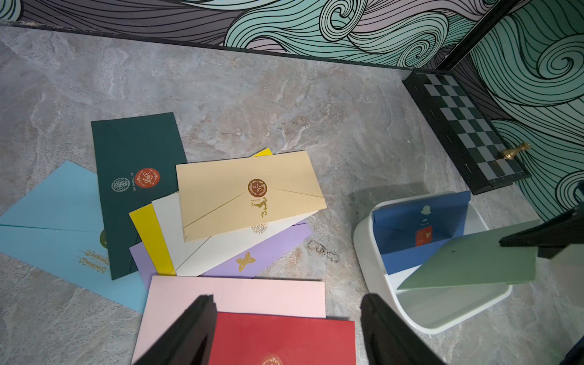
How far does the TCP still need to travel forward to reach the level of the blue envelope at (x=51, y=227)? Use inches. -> 5.4 in in the pointing direction.
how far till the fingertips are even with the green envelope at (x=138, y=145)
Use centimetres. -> 23.7 cm from the fingertips.
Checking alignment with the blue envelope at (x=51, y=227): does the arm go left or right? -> The blue envelope at (x=51, y=227)? left.
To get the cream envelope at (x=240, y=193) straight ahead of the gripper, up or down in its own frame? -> Move down.
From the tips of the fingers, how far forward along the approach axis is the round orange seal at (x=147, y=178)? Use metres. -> 0.202 m along the approach axis.
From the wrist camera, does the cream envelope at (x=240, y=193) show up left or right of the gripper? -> Left!
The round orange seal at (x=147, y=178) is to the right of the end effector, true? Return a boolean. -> false
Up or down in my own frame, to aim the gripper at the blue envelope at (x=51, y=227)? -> It's down in the gripper's frame.
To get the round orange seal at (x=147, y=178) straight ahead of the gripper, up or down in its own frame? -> You'd move down.
